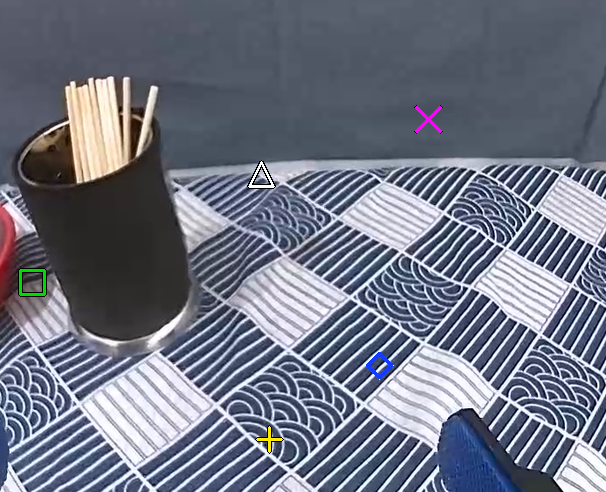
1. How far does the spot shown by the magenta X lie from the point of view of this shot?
Roughly 55.1cm
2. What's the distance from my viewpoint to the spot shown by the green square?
Roughly 46.7cm
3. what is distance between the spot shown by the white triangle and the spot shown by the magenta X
Roughly 19.0cm
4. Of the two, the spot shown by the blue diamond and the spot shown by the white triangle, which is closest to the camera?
The spot shown by the blue diamond
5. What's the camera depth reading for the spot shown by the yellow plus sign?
Roughly 35.5cm
